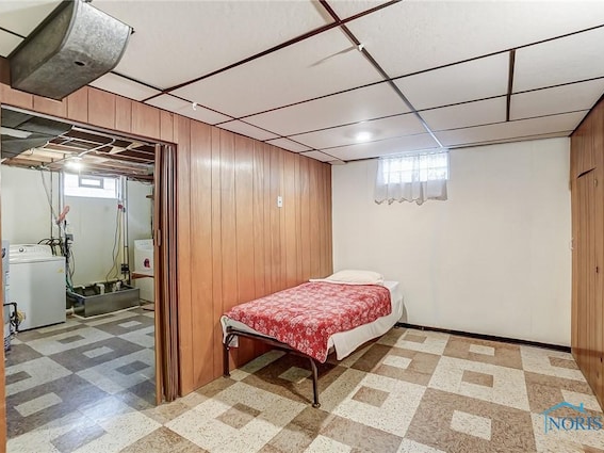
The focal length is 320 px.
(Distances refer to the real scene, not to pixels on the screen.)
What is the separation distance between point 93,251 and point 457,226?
20.8 feet

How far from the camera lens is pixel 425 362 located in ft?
10.7

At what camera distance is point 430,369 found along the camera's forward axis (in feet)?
10.2

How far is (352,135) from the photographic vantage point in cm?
339

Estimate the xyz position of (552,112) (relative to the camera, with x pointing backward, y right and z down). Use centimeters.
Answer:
(-263, 217, -99)

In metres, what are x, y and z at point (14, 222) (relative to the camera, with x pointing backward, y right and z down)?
(-5.19, -4.52, -0.07)

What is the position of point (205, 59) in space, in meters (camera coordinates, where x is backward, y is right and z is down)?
(-1.82, -0.55, -0.95)

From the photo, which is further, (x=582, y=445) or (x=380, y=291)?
(x=380, y=291)

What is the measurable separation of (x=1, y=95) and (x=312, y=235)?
3423 millimetres

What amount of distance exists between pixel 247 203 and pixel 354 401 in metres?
2.18

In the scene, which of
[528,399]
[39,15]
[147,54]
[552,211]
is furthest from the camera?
[552,211]

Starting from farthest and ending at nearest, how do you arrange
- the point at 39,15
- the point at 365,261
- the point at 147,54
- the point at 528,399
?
the point at 365,261 → the point at 528,399 → the point at 147,54 → the point at 39,15

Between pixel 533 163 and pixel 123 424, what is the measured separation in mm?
4750

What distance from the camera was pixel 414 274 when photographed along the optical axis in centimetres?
435

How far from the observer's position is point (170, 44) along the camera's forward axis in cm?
167

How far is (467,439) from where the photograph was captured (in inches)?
81.2

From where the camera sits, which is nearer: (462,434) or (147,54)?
(147,54)

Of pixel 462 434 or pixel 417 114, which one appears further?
pixel 417 114

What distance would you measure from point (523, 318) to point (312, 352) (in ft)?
9.21

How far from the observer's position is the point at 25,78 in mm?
1739

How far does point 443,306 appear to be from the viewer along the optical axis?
416cm

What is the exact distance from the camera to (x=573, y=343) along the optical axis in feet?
10.7

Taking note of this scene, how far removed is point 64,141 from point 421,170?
14.1ft
